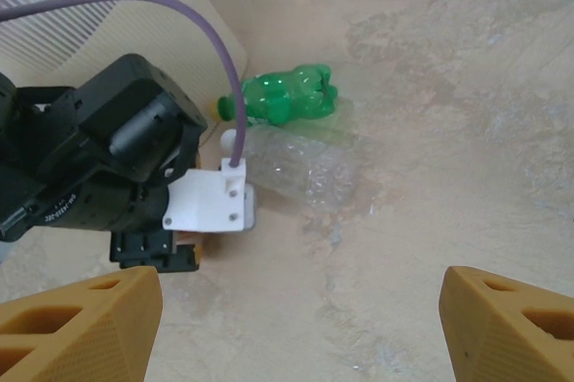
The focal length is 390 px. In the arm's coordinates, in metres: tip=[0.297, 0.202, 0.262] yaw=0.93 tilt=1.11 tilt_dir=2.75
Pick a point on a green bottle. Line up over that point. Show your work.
Green bottle: pixel (281, 96)
Spot straight below the gripper: (452, 362)
Error right in the image ≈ -0.123 m
Error up in the image ≈ 0.258 m
Image right, in the arm's axes = (cos(yaw), sin(yaw)) = (cos(0.93), sin(0.93)) = (0.598, 0.802)
Image up, in the arm's axes = (-sin(yaw), cos(yaw)) = (-0.802, 0.598)
Move = error right × image right + error up × image up = -0.123 × (0.598, 0.802) + 0.258 × (-0.802, 0.598) = (-0.280, 0.056) m
New position = tip + move = (0.297, 0.202) + (-0.280, 0.056) = (0.017, 0.258) m
Length of the move = √((-0.280)² + 0.056²) = 0.286 m
Lined up before the move (within 0.02 m)? 0.286 ≥ 0.02, so no
